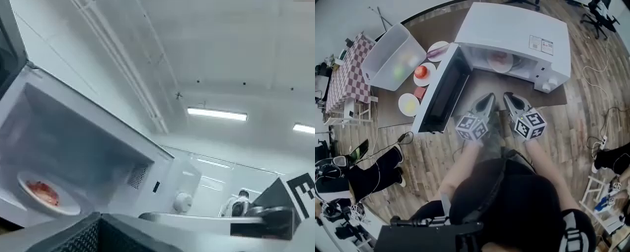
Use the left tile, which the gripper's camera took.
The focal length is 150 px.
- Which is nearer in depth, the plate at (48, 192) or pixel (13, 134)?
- the plate at (48, 192)
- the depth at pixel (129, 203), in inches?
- about 10.8 inches
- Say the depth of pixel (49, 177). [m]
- about 0.349 meters
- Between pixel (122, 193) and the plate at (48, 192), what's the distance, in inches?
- about 6.3 inches
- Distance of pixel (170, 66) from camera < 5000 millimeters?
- yes
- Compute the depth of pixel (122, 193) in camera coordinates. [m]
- about 0.305 meters
